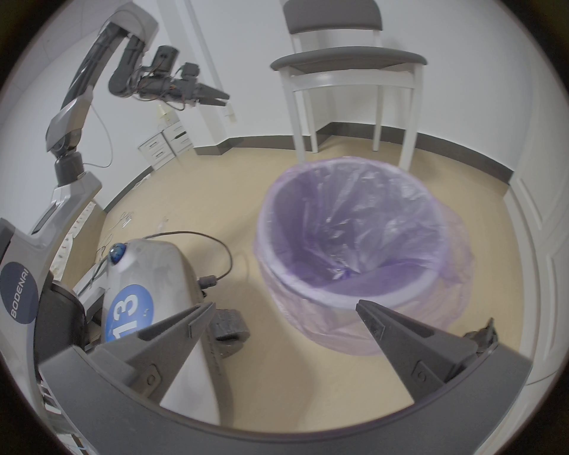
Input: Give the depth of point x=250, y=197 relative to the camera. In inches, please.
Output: 25.6
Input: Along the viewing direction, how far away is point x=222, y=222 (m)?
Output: 0.589
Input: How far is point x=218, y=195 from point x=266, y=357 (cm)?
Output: 71.1
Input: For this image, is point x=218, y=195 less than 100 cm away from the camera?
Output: Yes
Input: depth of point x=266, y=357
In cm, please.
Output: 26.8
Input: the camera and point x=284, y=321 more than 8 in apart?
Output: Yes
